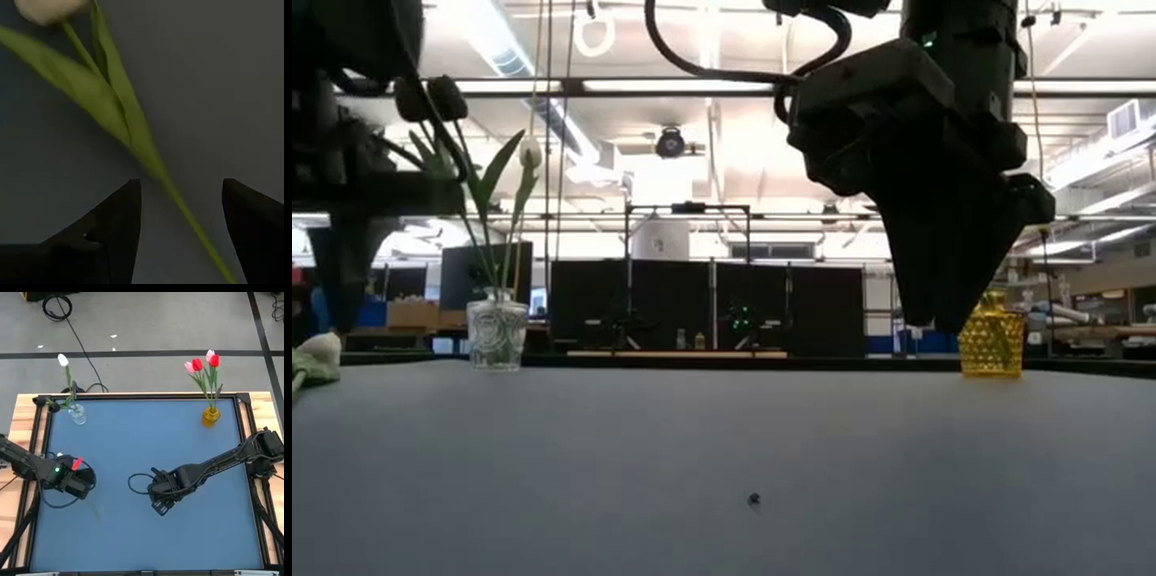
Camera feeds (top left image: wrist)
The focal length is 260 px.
Relative to the camera, the white tulip near (106,94) sits at a depth of 12.2 cm.
When the spot at pixel (98,111) and the spot at pixel (4,215) are compared by distance to the camera, the closer is the spot at pixel (98,111).
The z-distance from the camera to the spot at pixel (102,19) is 13.0 cm.
The distance between the lens and the spot at pixel (170,109) is 14.0 cm.
distance from the spot at pixel (170,109) to the white tulip near (106,94) is roughly 3.8 cm
The spot at pixel (79,17) appears at a camera distance of 13.2 cm.
In camera coordinates, the spot at pixel (98,184) has a depth of 14.3 cm.
